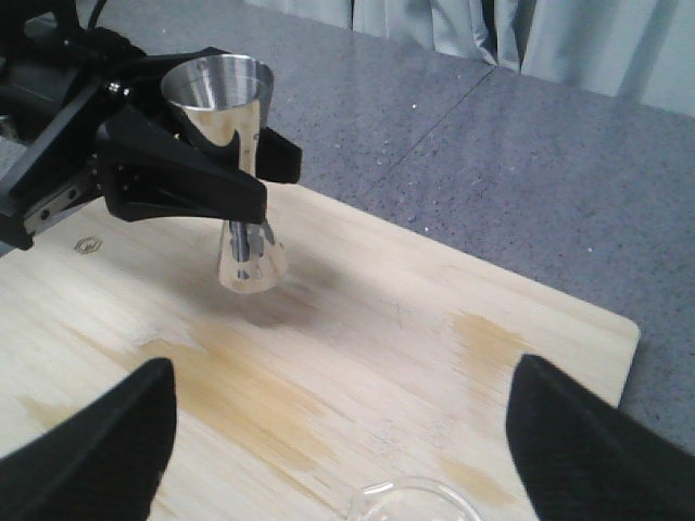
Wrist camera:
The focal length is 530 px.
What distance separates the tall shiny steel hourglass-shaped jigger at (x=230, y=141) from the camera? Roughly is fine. 22 cm
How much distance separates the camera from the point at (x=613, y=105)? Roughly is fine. 55 cm
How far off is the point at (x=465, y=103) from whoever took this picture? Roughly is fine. 56 cm
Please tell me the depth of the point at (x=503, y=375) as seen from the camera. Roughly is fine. 29 cm
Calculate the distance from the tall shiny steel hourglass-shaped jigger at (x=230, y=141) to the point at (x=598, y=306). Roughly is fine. 24 cm
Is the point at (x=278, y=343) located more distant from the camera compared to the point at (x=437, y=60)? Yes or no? no
